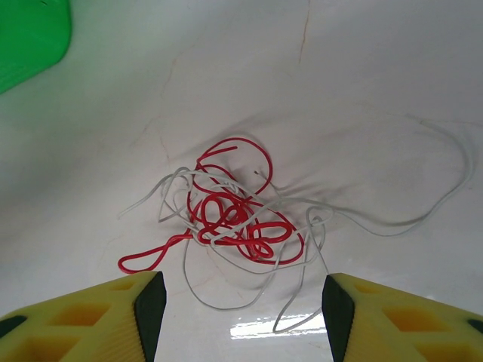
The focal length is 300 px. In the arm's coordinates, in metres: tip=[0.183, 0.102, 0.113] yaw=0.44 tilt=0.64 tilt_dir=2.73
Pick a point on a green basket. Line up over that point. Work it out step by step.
Green basket: at (35, 26)
Where the gripper would land: (315, 234)
Offset right in the picture ≈ -0.230 m
Offset up in the picture ≈ 0.166 m
Picture right, in the arm's axes = (cos(yaw), sin(yaw)) = (cos(0.44), sin(0.44)) = (0.905, 0.426)
Picture up, in the arm's axes = (-sin(yaw), cos(yaw)) = (-0.426, 0.905)
Move = offset right × picture right + offset up × picture up = -0.230 × (0.905, 0.426) + 0.166 × (-0.426, 0.905) = (-0.279, 0.052) m
Target = tip + move = (0.183, 0.102) + (-0.279, 0.052) = (-0.096, 0.154) m
Length of the move = √((-0.279)² + 0.052²) = 0.284 m
Lined up before moving (within 0.02 m)? 0.284 ≥ 0.02, so no
